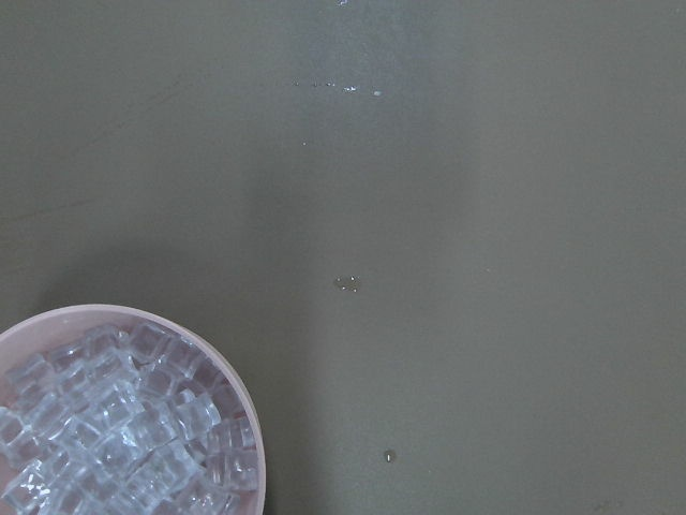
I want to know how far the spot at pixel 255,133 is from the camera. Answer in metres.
0.394m.
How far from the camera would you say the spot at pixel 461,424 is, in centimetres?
37.6cm.
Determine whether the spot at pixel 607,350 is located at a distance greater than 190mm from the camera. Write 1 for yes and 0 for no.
1
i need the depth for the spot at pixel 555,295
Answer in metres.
0.382m.
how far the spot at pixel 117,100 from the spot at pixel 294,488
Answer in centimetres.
33.4cm.
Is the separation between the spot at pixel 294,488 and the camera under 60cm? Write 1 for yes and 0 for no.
1
